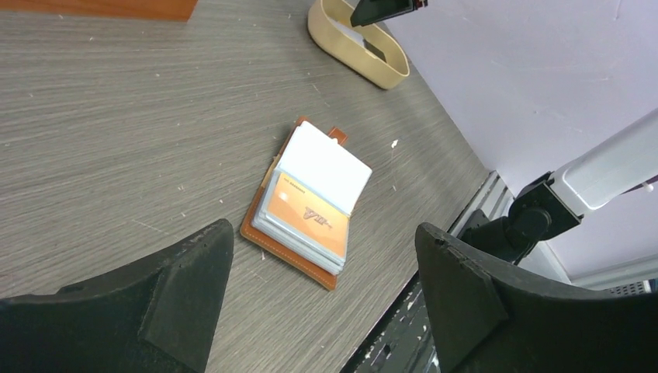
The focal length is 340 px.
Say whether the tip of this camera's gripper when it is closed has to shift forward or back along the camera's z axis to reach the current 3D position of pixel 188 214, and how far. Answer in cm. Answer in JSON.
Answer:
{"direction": "forward", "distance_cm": 10.8}

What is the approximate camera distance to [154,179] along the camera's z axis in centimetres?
25.4

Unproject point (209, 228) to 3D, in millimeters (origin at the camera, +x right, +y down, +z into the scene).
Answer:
(-45, 15, 128)

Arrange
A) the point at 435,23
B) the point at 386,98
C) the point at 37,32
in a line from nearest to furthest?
the point at 37,32, the point at 386,98, the point at 435,23

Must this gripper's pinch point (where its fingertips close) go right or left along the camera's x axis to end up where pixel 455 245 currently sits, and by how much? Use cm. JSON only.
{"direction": "right", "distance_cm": 4.3}

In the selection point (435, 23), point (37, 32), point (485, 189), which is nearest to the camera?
point (37, 32)

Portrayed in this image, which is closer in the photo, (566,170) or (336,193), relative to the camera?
(336,193)

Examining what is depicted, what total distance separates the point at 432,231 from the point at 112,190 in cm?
21.7

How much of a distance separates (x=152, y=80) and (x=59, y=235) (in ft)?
0.51

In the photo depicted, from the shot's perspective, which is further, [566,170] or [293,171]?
[566,170]

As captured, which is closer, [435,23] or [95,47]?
[95,47]

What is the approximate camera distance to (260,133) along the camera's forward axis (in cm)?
34.5

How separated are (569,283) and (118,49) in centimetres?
86.7

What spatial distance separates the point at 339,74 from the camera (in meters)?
0.50

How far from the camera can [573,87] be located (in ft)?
2.00

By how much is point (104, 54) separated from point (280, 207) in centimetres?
19.3

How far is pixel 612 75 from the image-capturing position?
0.57m

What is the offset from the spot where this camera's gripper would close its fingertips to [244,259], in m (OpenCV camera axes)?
(-0.065, 0.039, 0.120)

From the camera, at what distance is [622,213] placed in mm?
637

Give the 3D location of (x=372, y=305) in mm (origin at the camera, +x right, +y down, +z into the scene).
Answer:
(43, 116, 332)

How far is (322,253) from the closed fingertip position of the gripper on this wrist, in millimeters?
153

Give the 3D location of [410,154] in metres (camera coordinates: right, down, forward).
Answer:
(0.130, -0.055, 0.533)

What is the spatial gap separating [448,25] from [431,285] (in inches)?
27.86

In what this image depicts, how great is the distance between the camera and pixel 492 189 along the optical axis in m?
0.68

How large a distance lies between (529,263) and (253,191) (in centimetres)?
56.1

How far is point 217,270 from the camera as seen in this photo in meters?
0.13

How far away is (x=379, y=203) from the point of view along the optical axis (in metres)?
0.42
